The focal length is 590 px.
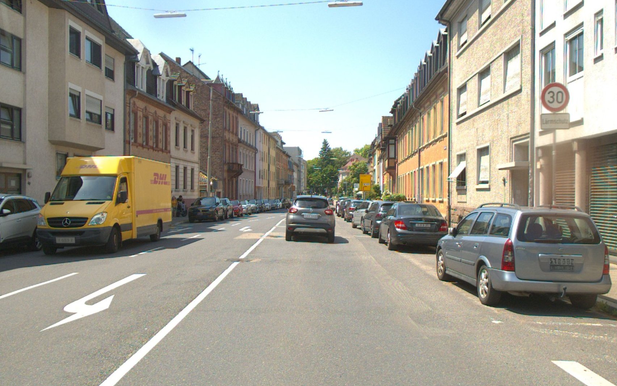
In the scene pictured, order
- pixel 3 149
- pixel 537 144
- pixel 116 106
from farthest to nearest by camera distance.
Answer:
pixel 116 106 → pixel 3 149 → pixel 537 144

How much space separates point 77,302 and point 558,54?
13544 mm

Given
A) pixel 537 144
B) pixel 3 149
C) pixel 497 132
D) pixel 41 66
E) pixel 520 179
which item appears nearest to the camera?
pixel 537 144

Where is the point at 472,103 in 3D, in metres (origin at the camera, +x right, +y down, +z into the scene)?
(7.01, -3.62, 24.94)

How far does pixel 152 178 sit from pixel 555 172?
41.7 ft

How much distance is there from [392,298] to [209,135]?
48764 millimetres

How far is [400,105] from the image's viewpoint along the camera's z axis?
5556 cm

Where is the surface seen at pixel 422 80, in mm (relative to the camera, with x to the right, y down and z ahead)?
(7609, -7126, 39029)

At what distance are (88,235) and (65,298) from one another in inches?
262

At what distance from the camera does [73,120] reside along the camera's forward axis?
27373mm

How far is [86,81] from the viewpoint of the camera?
28.8 metres

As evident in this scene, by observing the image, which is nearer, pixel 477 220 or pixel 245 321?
pixel 245 321

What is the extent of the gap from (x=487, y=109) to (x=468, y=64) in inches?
148

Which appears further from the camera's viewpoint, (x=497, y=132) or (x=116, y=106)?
(x=116, y=106)

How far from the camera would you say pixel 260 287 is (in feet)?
32.5

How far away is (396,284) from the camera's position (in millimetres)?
10393

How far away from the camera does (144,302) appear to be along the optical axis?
8506 mm

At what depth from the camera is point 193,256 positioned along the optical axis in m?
14.9

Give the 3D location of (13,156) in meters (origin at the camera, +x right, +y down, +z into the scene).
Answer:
(-11.93, -1.40, 23.74)

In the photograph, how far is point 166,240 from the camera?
2055 cm

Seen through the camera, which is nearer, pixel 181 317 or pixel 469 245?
pixel 181 317

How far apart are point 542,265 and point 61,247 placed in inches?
478

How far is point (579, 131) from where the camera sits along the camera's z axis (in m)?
14.6
